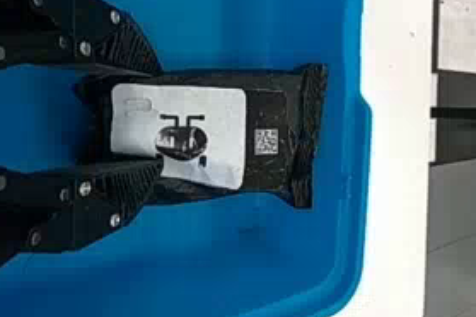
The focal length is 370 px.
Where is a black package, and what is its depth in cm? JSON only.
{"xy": [226, 121], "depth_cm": 19.0}
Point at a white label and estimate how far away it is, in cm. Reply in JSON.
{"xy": [178, 121], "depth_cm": 18.3}
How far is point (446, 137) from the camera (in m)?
1.78
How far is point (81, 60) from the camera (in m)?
0.14
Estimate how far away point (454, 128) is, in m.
1.82
